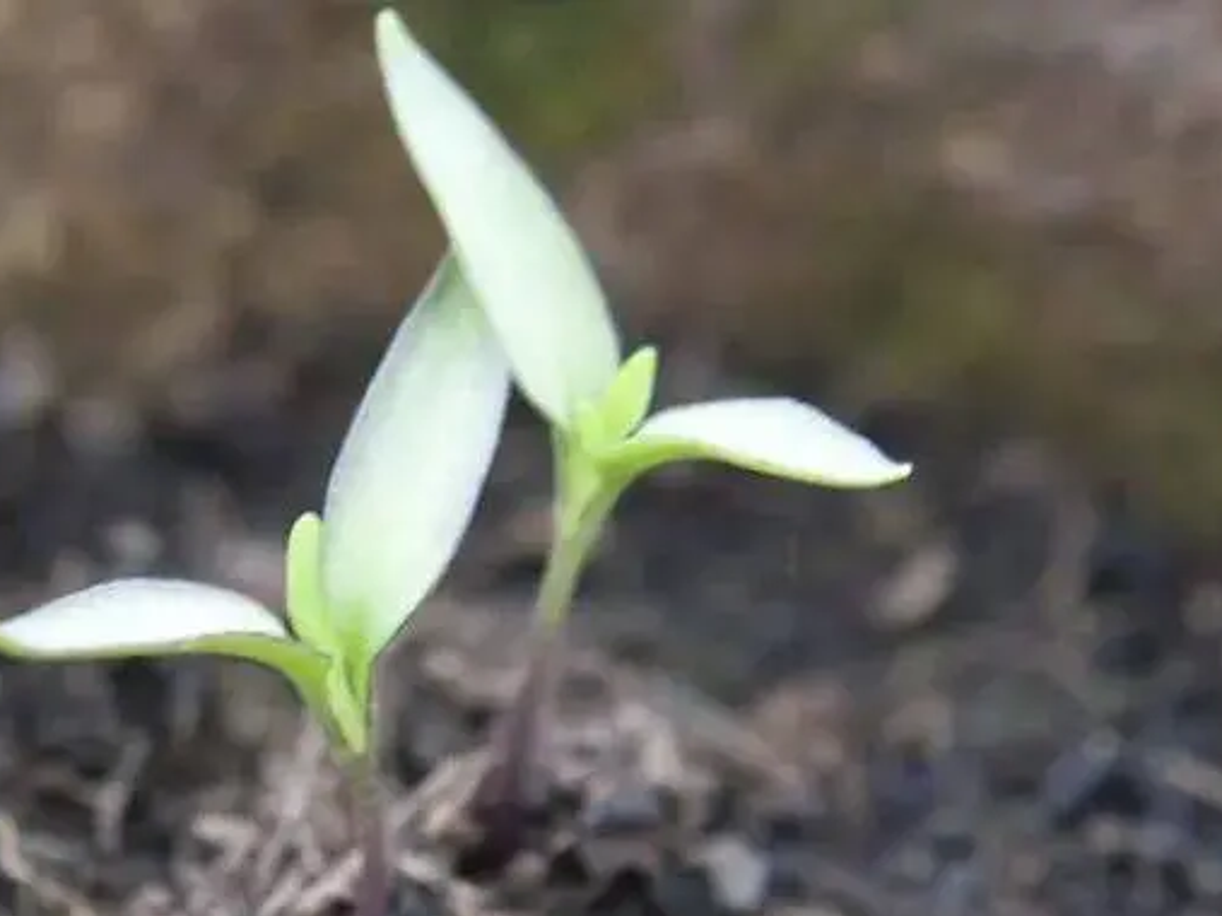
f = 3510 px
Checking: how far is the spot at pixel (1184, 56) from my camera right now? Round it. ~22 cm
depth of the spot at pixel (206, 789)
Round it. ~22 cm
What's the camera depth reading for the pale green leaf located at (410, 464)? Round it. ~18 cm
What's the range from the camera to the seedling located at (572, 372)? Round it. ~18 cm
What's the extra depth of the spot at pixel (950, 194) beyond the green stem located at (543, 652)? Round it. ~3 cm
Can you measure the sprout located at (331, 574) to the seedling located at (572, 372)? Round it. ~2 cm
